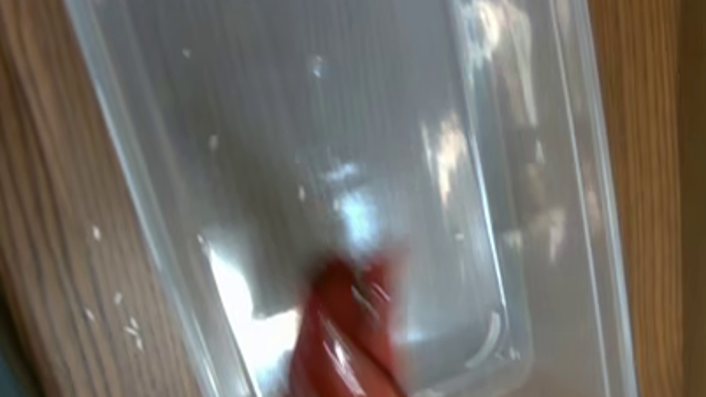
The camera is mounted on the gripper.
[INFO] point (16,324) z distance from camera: 28.9 centimeters.
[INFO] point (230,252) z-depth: 30.5 centimeters.
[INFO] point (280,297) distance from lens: 31.4 centimeters.
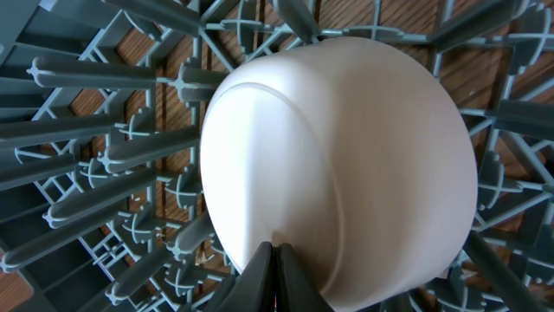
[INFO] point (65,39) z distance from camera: 19.1 centimeters.
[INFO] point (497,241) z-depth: 16.7 centimeters.
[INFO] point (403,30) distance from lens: 16.6 centimeters.
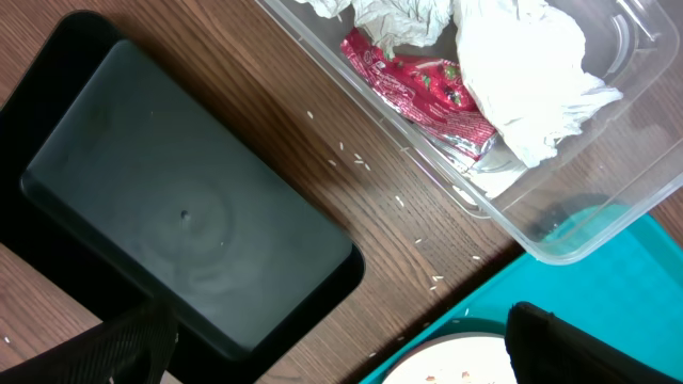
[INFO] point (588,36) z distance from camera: 24.8 centimeters.
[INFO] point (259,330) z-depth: 31.4 centimeters.
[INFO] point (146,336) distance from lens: 8.2 centimeters.
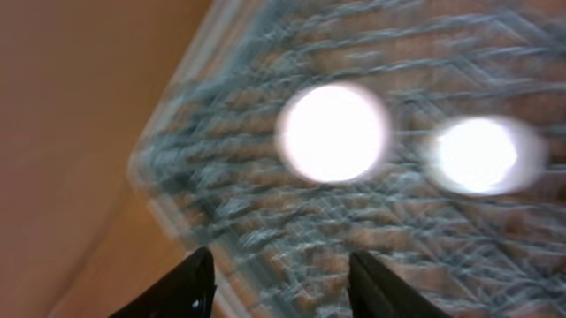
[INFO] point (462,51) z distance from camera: 29.8 centimeters.
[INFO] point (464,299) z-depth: 31.1 centimeters.
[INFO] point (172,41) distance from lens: 41.8 centimeters.
